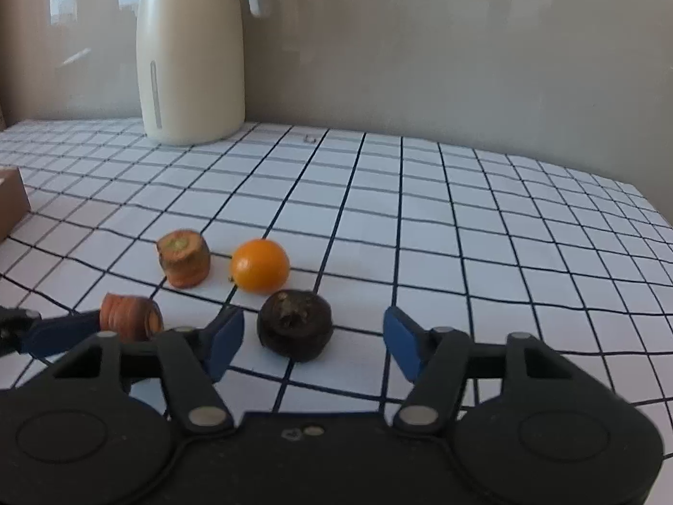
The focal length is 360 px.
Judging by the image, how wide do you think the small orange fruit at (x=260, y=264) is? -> Around 35mm, I'd say.
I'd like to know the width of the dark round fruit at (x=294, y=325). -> 38mm, roughly.
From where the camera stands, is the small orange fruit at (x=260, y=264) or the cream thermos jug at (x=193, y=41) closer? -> The small orange fruit.
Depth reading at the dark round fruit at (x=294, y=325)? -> I'd say 166mm.
